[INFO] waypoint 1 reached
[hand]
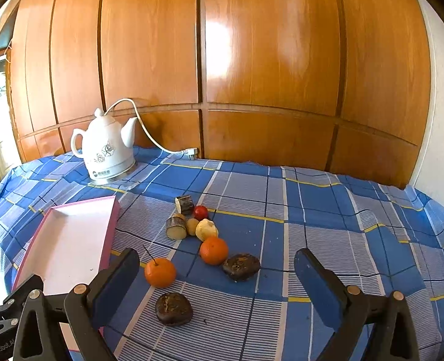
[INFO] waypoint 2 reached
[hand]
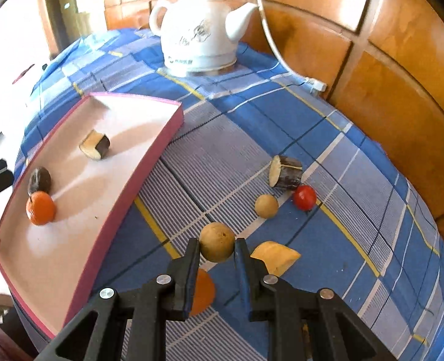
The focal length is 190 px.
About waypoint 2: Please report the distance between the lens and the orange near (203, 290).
I'd say 119 millimetres.
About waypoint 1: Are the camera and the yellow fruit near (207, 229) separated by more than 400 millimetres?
No.
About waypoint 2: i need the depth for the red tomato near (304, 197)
It's 180 millimetres away.
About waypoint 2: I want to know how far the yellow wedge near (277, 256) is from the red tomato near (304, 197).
72 millimetres or so.
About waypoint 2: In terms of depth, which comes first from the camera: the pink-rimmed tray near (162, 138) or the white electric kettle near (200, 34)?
That's the pink-rimmed tray.
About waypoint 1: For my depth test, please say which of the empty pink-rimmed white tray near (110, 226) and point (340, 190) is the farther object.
Point (340, 190) is the farther one.
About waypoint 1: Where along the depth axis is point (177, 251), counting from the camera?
It's roughly 270 millimetres from the lens.
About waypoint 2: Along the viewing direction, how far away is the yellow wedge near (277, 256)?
Close to 140 millimetres.
